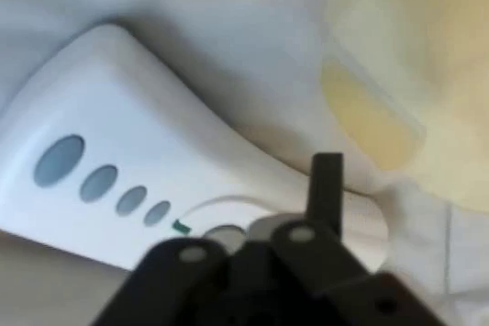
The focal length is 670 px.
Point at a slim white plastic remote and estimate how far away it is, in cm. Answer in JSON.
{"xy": [154, 149], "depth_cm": 17.7}
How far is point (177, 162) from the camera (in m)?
0.181
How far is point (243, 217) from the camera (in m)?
0.195
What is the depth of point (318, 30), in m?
0.193
